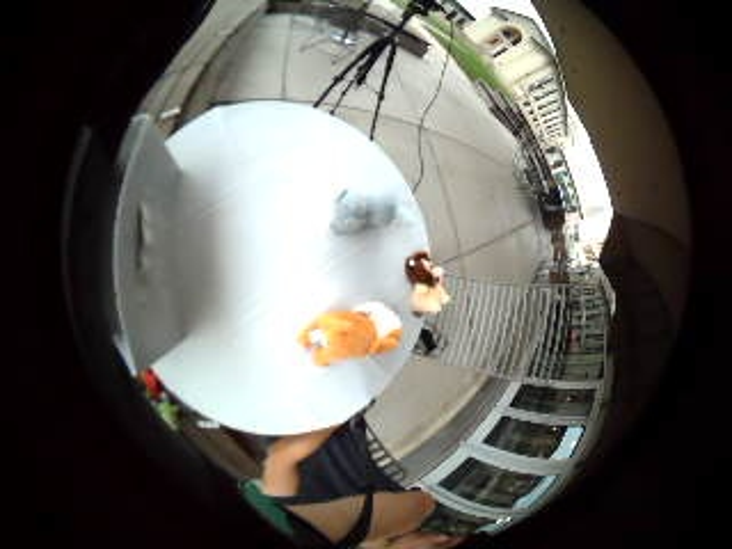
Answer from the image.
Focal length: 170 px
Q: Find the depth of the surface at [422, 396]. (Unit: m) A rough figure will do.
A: 1.5
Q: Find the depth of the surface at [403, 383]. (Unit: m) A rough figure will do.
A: 1.4
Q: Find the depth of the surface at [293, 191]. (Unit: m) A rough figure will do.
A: 0.3
